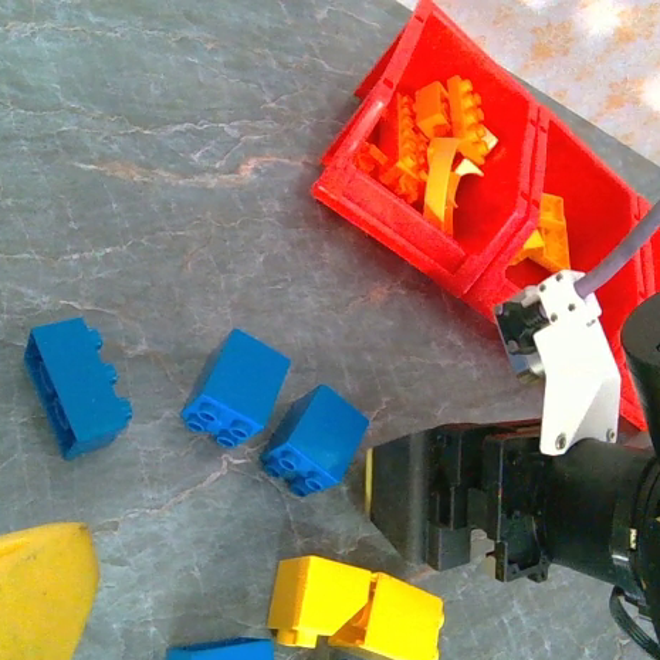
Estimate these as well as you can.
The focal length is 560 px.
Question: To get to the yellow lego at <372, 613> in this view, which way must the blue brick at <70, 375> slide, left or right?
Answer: right

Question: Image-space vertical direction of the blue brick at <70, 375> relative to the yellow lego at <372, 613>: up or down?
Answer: up

